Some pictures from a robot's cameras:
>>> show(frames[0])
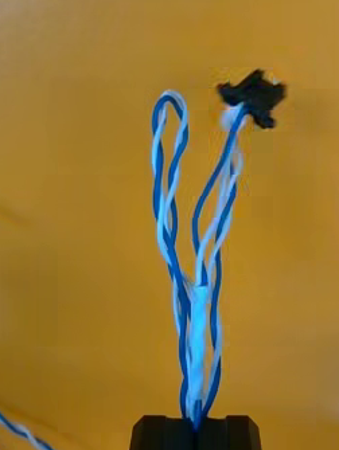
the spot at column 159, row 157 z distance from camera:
143 mm
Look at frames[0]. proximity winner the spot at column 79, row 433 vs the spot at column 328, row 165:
the spot at column 328, row 165
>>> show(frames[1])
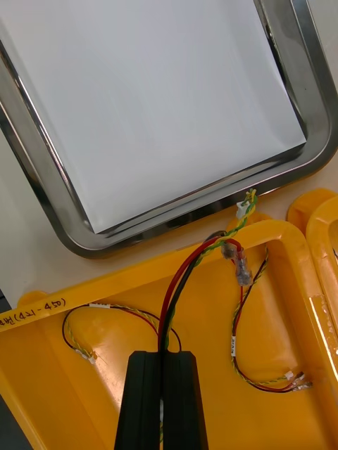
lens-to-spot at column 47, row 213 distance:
254 mm
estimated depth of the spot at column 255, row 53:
228 mm
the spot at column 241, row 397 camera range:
310 mm
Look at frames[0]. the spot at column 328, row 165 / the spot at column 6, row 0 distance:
95 mm
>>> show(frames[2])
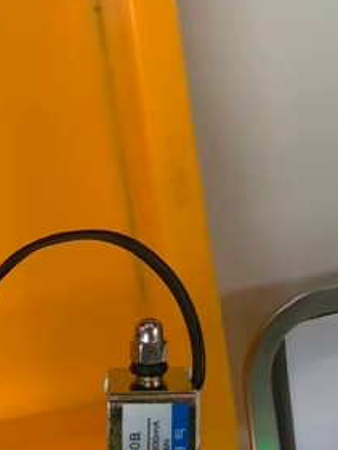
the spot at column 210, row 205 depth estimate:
286 mm
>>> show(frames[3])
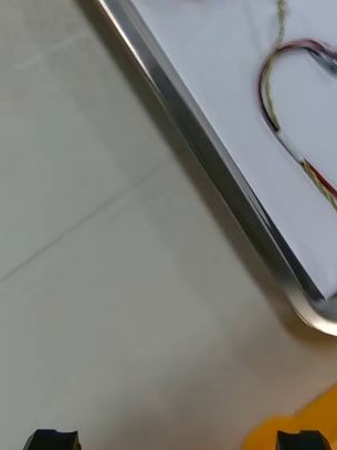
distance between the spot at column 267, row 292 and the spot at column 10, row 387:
172 mm
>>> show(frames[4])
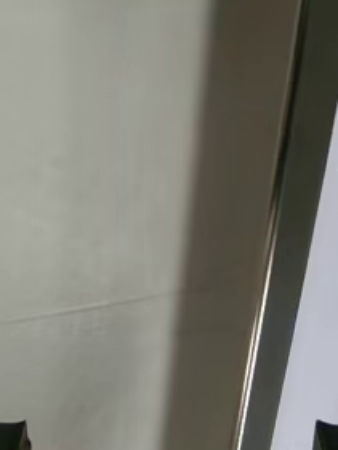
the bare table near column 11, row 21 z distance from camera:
127 mm
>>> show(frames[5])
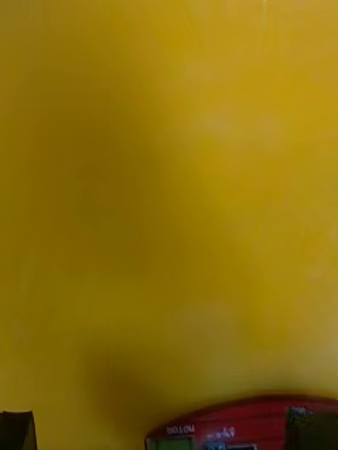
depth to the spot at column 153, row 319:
116 mm
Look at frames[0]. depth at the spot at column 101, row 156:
146 mm
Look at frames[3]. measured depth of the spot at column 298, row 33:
281 mm
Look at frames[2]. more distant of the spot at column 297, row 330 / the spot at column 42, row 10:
the spot at column 297, row 330
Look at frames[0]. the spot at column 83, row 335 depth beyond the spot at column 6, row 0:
31 mm
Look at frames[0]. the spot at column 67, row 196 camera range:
151 mm
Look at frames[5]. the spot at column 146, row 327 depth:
117 mm
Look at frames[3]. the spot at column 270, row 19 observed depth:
278 mm
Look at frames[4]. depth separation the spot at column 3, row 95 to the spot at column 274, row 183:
25 mm
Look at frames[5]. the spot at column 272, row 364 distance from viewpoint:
122 mm
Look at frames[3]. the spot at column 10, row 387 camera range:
267 mm
